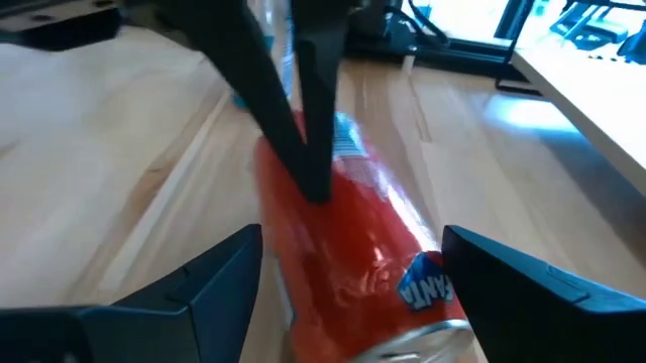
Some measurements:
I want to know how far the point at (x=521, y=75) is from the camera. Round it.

37 cm.

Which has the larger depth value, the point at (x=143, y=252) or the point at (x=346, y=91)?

The point at (x=346, y=91).

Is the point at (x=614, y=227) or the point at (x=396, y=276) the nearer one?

The point at (x=396, y=276).

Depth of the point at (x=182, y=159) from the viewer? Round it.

22 cm.

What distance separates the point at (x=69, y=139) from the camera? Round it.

22 cm.

